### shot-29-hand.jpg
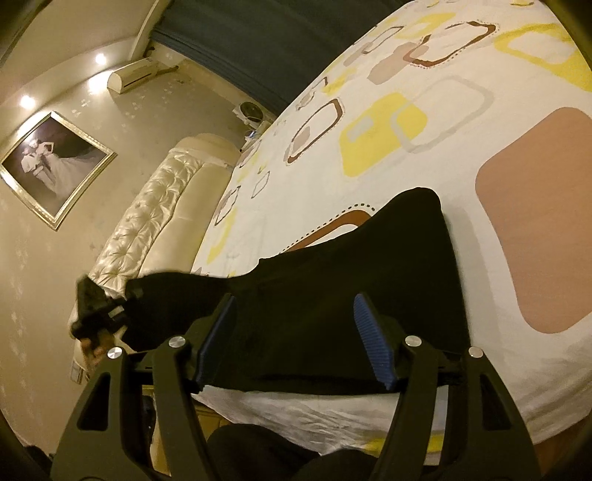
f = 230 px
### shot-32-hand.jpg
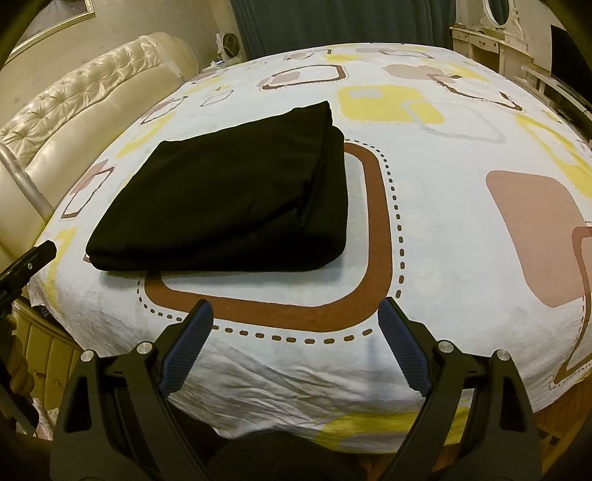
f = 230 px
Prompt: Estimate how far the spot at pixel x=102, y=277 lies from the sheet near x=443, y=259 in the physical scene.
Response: 0.38 m

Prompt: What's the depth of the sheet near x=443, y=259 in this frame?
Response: 0.15 m

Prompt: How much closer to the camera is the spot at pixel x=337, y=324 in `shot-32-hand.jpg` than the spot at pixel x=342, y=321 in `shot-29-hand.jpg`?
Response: 0.05 m

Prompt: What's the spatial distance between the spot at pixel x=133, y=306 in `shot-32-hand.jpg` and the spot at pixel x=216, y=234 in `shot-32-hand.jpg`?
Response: 0.13 m

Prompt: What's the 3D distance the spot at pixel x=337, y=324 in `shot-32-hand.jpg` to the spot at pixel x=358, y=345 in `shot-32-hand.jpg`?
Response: 0.02 m

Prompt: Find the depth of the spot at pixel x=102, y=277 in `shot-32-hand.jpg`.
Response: 0.22 m

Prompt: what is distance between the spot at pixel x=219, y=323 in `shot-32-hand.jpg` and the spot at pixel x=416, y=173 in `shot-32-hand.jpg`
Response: 0.23 m

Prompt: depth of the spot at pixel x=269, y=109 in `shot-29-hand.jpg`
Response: 2.79 m

